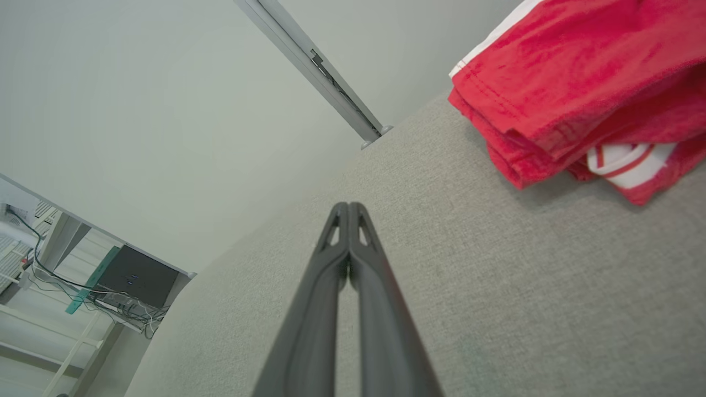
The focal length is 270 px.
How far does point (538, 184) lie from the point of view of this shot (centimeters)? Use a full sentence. Point (538, 184) appears at a camera distance of 19.1 centimeters.
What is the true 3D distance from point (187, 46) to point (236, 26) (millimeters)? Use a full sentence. A string stretched from point (187, 46) to point (236, 26) would measure 129 millimeters.
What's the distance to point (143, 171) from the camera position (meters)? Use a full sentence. The camera sees point (143, 171) at a depth of 0.822 meters.
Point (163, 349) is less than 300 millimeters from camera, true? no
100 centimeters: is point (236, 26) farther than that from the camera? no
